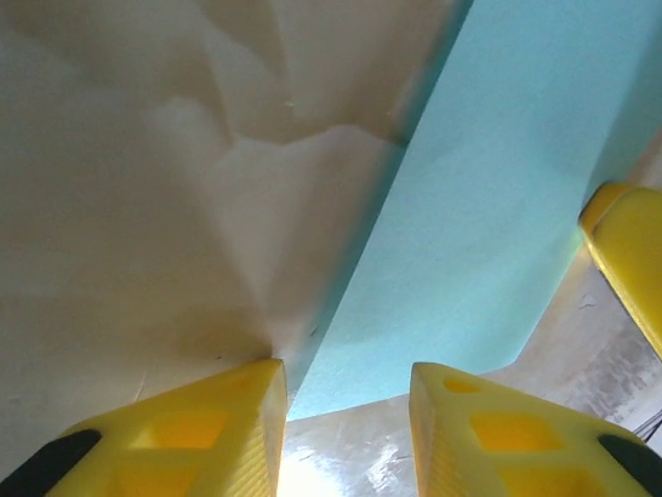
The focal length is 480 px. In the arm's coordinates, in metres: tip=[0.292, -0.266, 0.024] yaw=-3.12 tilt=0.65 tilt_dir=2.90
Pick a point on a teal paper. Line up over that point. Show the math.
Teal paper: at (599, 12)
Where the gripper would land: (323, 354)
Offset right in the picture ≈ 0.066 m
Offset up in the picture ≈ 0.060 m
Picture right, in the arm's axes = (cos(yaw), sin(yaw)) = (cos(-3.12), sin(-3.12)) = (-1.000, -0.022)
Picture up, in the arm's axes = (-sin(yaw), cos(yaw)) = (0.022, -1.000)
Move = offset right × picture right + offset up × picture up = 0.066 × (-1.000, -0.022) + 0.060 × (0.022, -1.000) = (-0.065, -0.061) m
Goal = tip + move = (0.292, -0.266) + (-0.065, -0.061) = (0.227, -0.327) m
Distance to move = √((-0.065)² + (-0.061)²) = 0.089 m
Lined up to begin with (within 0.02 m)? 0.089 ≥ 0.02, so no
